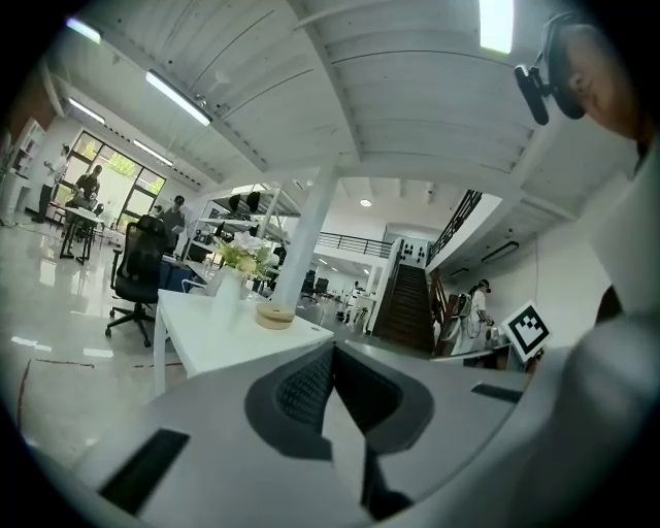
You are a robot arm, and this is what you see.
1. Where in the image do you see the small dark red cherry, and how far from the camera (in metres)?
Small dark red cherry not found.
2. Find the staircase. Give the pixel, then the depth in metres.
x=407, y=304, 4.08 m
